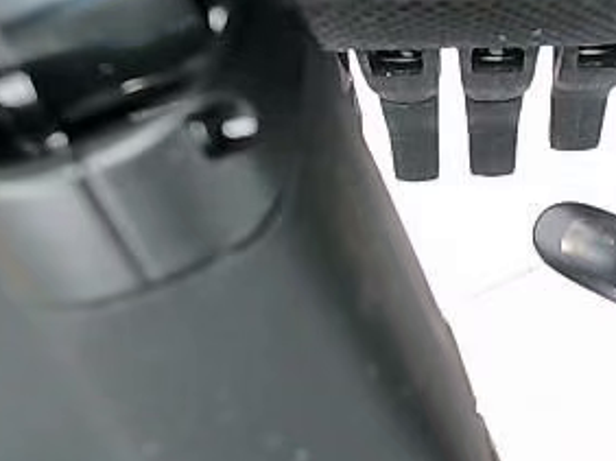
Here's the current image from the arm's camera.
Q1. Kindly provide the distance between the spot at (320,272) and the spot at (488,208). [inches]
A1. ~21.3 inches

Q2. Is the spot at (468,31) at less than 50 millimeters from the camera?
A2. no

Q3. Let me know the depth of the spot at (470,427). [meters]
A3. ~0.081 meters

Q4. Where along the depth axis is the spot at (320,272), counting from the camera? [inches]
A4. ~2.5 inches

